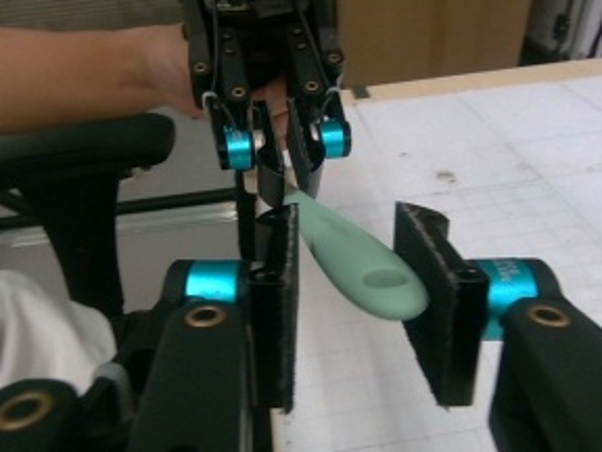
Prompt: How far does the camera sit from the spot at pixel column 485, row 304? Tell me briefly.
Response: The camera is 2.9 inches from the spot at pixel column 485, row 304.

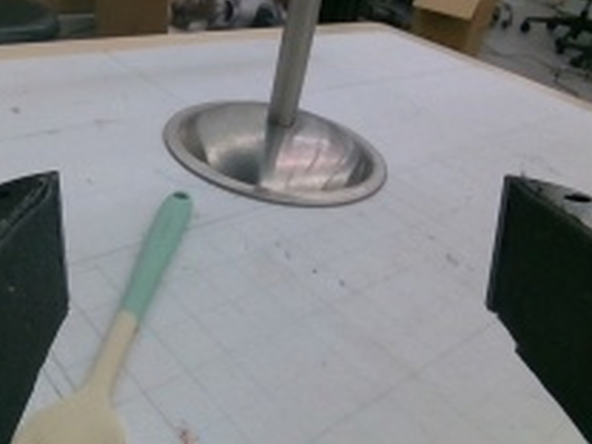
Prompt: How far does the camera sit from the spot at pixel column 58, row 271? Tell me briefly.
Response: The camera is 3.6 inches from the spot at pixel column 58, row 271.

